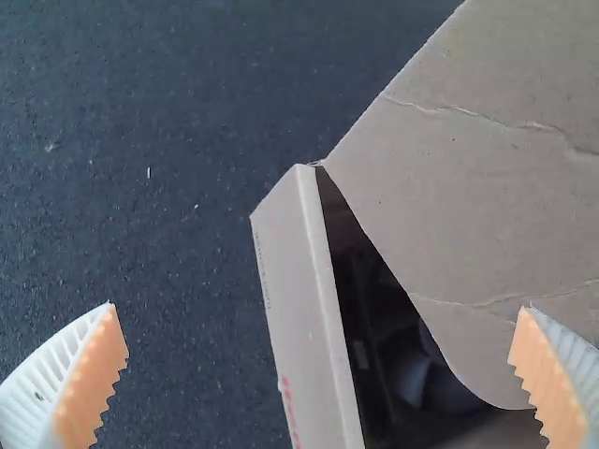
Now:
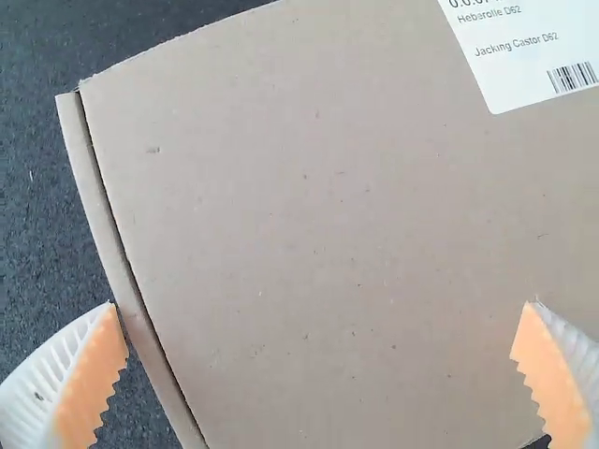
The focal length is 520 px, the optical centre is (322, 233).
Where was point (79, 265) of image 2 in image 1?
[177, 273]
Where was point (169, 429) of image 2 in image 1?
[218, 436]
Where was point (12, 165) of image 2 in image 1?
[128, 154]
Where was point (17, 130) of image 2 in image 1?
[141, 123]
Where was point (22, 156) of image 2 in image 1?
[141, 151]
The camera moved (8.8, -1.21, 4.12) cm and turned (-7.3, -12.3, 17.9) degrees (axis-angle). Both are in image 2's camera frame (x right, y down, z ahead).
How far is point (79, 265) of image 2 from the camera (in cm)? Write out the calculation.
Same point in image 1: (177, 273)
Lens distortion: too large to triangulate
Depth by eye ~ 19.1 cm
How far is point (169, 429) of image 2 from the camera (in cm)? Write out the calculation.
Same point in image 1: (218, 436)
Lens distortion: too large to triangulate
Depth by eye ~ 18.7 cm
